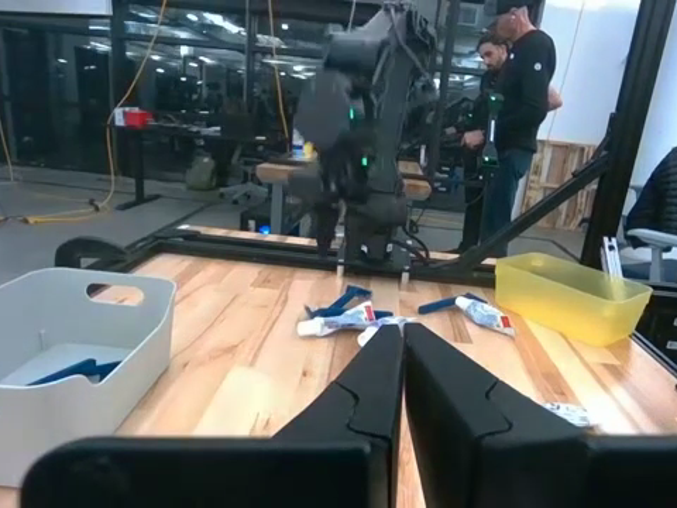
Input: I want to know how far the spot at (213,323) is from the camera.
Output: Maybe 557 millimetres.
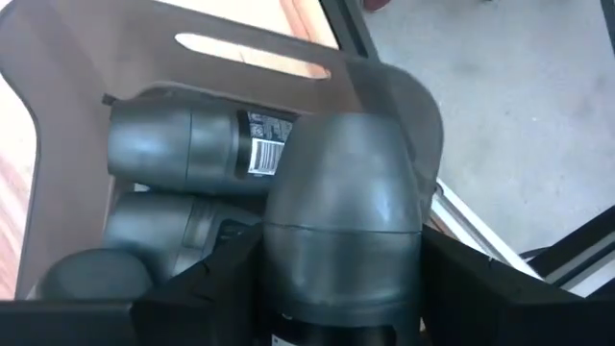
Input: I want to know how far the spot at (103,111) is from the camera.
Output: Maybe 167 millimetres.
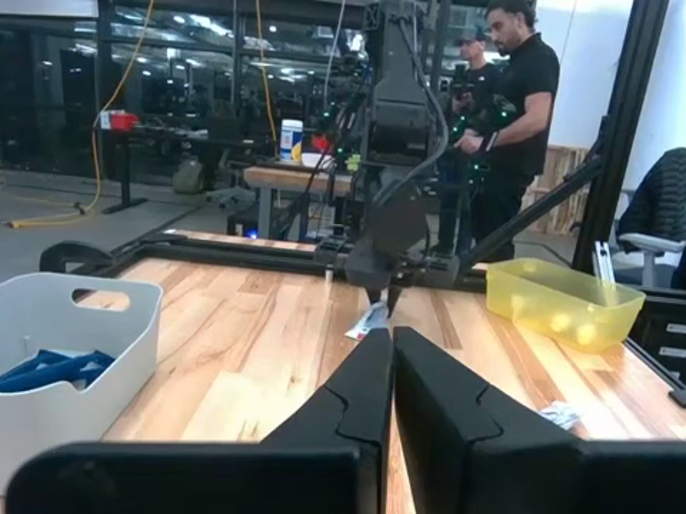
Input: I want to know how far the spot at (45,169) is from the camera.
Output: Maybe 4371 millimetres.
